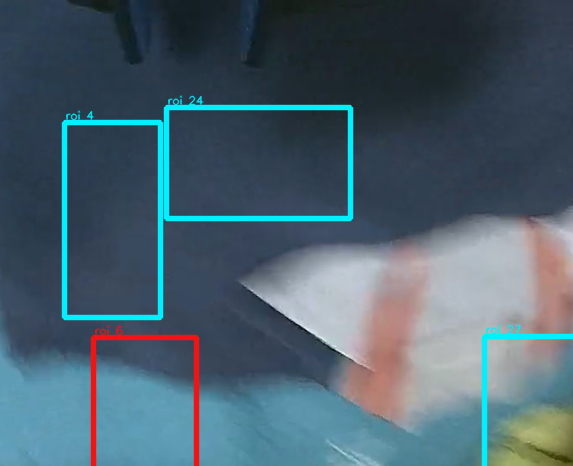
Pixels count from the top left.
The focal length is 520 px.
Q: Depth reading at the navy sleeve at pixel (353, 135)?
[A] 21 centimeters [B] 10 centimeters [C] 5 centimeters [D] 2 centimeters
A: [A]
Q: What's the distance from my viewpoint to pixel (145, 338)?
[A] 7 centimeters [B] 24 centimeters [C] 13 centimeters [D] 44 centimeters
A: [B]
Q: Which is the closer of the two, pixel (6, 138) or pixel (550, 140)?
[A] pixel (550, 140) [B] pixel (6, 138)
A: [B]
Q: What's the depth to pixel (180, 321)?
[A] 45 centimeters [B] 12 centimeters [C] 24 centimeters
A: [C]
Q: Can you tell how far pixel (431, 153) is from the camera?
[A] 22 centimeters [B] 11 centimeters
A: [A]
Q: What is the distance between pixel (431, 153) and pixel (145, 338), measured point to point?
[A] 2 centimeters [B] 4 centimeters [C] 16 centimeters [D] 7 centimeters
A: [C]
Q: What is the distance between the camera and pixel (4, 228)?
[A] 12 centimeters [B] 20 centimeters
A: [B]
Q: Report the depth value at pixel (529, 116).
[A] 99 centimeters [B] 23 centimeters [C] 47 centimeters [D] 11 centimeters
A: [B]
